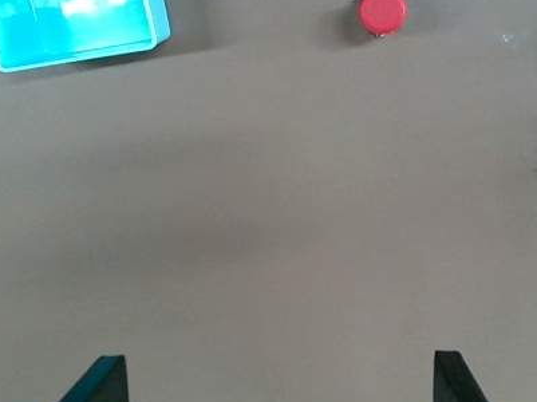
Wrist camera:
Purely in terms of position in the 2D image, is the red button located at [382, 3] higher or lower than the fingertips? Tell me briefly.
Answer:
The red button located at [382, 3] is higher in the 2D image.
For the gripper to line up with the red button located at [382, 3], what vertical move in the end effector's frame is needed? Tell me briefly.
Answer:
The red button located at [382, 3] is 17 cm up.
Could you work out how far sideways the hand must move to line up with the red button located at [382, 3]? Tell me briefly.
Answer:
Roughly 6 cm right for the red button located at [382, 3].
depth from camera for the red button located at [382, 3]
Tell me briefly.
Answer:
The red button located at [382, 3] sits about 42 cm away.
